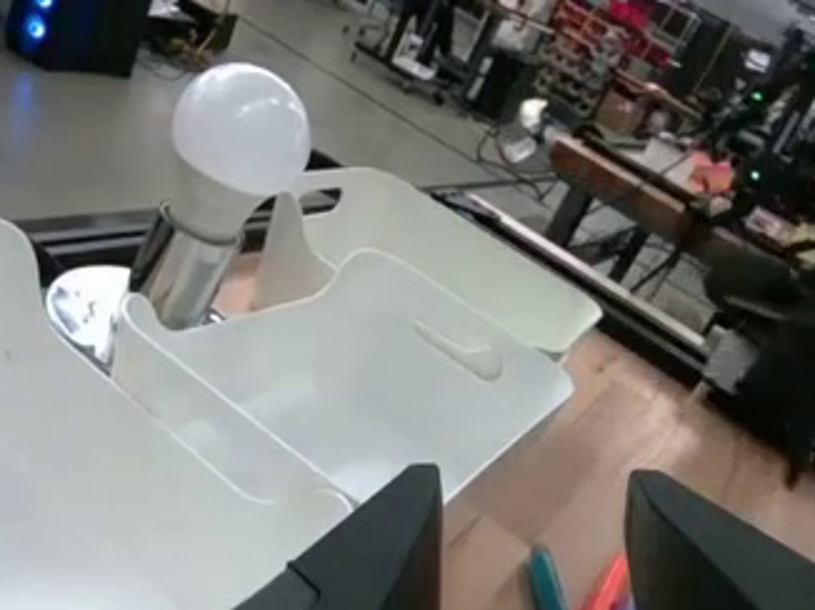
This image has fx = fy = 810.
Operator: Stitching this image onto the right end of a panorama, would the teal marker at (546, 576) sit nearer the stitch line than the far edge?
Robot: No.
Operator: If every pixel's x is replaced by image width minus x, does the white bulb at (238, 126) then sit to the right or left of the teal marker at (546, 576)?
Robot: Right.
